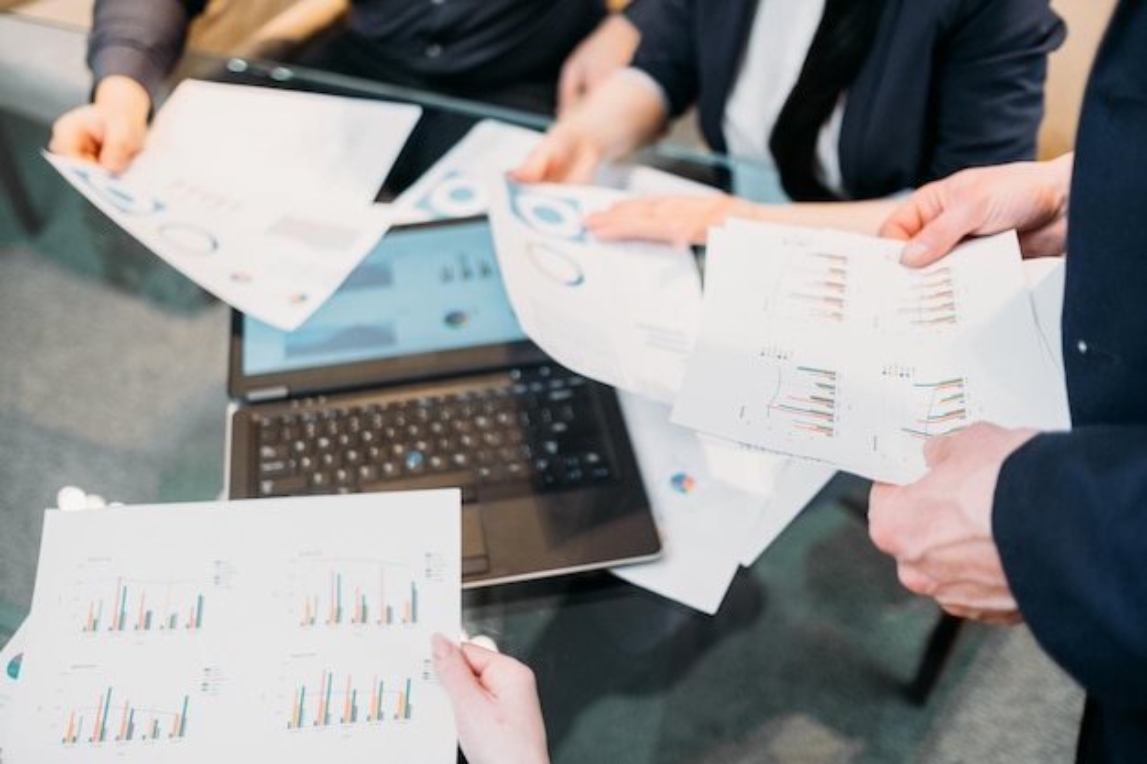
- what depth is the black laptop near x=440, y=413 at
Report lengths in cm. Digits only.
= 125.9
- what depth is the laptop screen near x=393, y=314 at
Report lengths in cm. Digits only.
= 134.1
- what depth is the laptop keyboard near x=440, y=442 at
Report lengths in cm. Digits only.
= 123.8
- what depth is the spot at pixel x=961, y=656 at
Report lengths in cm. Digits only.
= 121.5
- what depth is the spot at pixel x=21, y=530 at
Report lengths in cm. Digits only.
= 121.7
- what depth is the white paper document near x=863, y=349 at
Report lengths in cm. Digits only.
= 115.6
